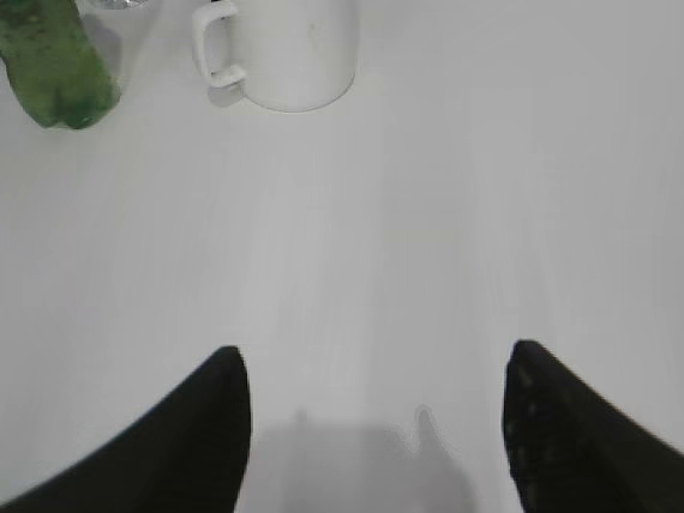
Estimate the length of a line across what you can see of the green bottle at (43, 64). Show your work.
Actual size ≈ 5.4 cm
Endpoints: (10, 81), (88, 41)
Size in the image = sqrt((88 - 10)^2 + (81 - 41)^2) = 88 px
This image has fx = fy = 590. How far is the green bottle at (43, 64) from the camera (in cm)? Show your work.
Depth = focal length * actual size / size in the image = 590 * 5.4 / 88 = 36.2 cm
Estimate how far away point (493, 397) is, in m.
0.29
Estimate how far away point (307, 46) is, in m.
0.39
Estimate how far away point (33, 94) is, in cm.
38.0
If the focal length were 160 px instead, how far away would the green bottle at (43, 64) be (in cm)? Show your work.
Depth = focal length * actual size / size in the image = 160 * 5.4 / 88 = 9.8 cm
